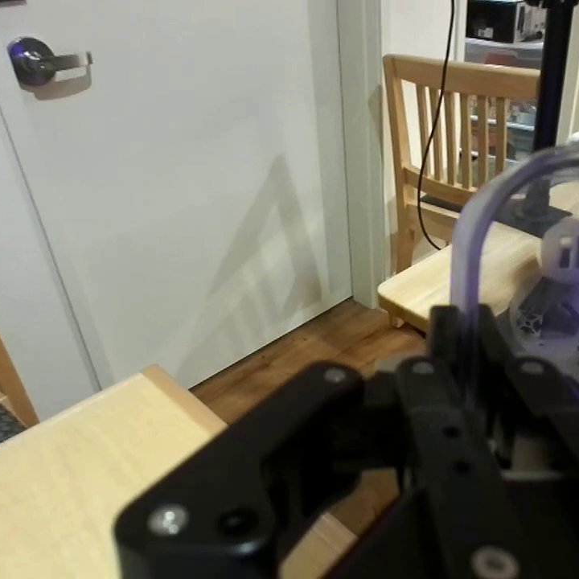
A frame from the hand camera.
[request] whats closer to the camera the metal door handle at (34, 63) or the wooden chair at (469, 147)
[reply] the metal door handle
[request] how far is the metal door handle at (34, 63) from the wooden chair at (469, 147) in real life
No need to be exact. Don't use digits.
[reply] ninety-eight centimetres
